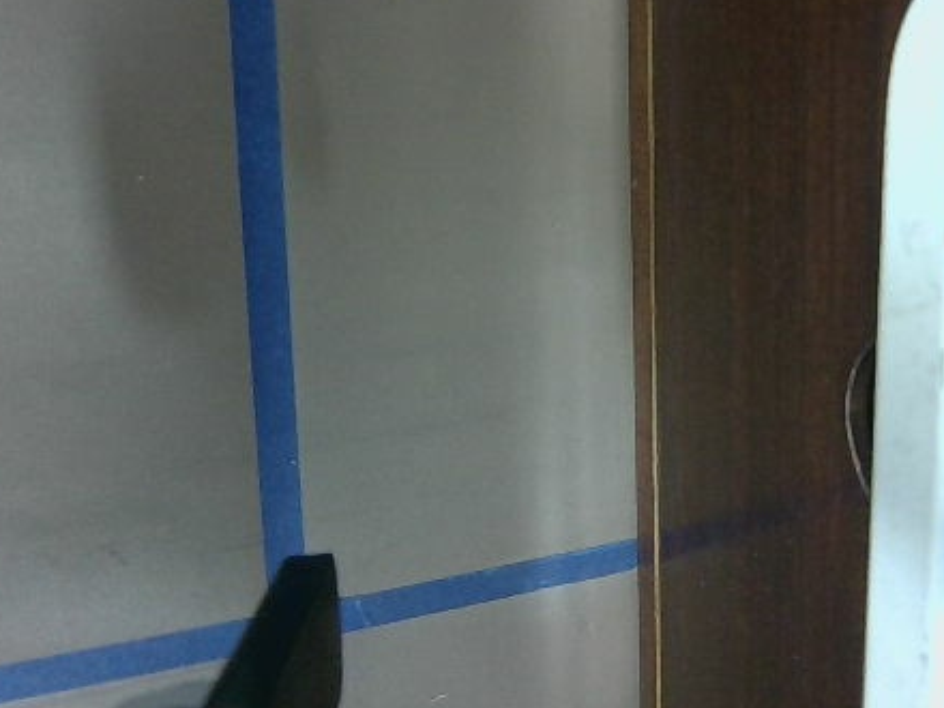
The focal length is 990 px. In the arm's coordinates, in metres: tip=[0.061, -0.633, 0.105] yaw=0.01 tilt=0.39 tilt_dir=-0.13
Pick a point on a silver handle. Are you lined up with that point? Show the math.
Silver handle: at (934, 340)
Spot straight below the gripper: (446, 367)
Gap right in the picture: about 0.017 m
Gap up in the picture: about 0.048 m
Picture right, in the arm's axes = (cos(yaw), sin(yaw)) = (cos(0.01), sin(0.01)) = (1.000, 0.010)
Picture up, in the arm's axes = (-sin(yaw), cos(yaw)) = (-0.010, 1.000)
Move = gap right * picture right + gap up * picture up = 0.017 * (1.000, 0.010) + 0.048 * (-0.010, 1.000) = (0.017, 0.048) m
Goal = tip + move = (0.061, -0.633) + (0.017, 0.048) = (0.078, -0.585) m
Length of the move = sqrt(0.017^2 + 0.048^2) = 0.051 m
Lined up (within 0.02 m)? 0.051 >= 0.02, so no
